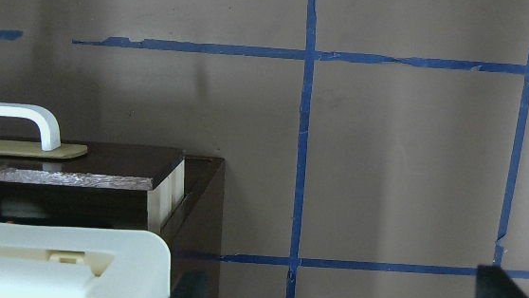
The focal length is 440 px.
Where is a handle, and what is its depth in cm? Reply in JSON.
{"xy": [47, 123], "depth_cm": 35.6}
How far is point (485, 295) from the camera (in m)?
0.136
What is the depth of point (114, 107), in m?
0.475
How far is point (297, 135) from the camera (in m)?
0.484
